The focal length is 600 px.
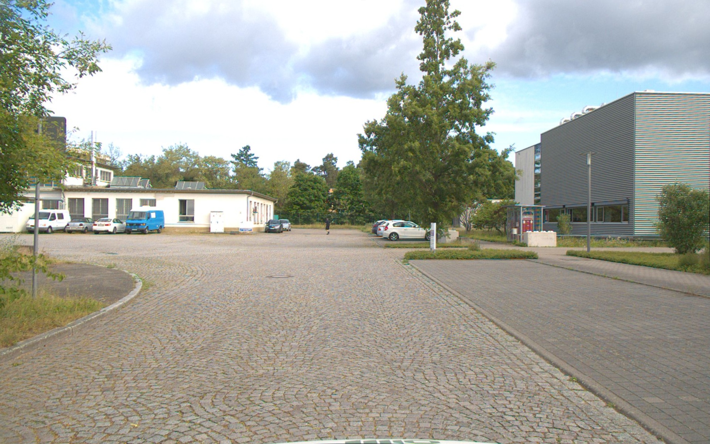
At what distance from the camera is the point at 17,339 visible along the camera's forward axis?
22.9 feet

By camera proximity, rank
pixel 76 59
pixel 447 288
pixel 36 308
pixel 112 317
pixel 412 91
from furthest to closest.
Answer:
pixel 412 91
pixel 447 288
pixel 112 317
pixel 36 308
pixel 76 59

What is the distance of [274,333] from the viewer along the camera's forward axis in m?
8.19

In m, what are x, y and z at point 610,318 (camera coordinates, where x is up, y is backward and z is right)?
(-1.47, -9.27, 3.88)

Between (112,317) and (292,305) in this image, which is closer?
(112,317)

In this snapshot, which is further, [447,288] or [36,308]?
[447,288]

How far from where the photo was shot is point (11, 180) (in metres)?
7.10

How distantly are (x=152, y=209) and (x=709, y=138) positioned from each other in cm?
4588

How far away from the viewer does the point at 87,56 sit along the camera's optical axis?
619 cm

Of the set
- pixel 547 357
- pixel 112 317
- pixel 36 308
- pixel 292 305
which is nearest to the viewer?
pixel 547 357

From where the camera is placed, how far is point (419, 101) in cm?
3516

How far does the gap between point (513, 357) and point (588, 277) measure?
9.66m

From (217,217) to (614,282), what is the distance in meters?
51.2

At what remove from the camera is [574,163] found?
44.7m

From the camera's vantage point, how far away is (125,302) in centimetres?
1080

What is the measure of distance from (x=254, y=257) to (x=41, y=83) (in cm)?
1912

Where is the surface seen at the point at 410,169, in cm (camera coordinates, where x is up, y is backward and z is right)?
(246, -3164, 264)

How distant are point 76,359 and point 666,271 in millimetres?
15523

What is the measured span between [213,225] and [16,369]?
55775mm

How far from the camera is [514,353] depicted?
7.07 meters

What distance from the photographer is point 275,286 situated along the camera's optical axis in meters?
13.9

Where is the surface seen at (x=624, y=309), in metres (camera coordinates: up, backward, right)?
(-1.46, -9.99, 4.40)

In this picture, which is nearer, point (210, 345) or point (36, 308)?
point (210, 345)
